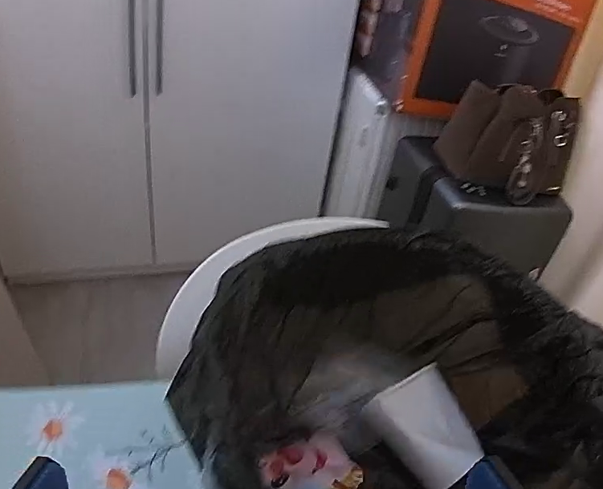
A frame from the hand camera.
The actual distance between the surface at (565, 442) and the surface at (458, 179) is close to 31.3 inches.
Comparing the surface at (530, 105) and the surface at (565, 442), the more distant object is the surface at (530, 105).
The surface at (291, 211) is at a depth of 59.0 inches.
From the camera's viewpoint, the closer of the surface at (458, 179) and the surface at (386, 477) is the surface at (386, 477).
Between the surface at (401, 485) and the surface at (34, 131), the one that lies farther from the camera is the surface at (34, 131).
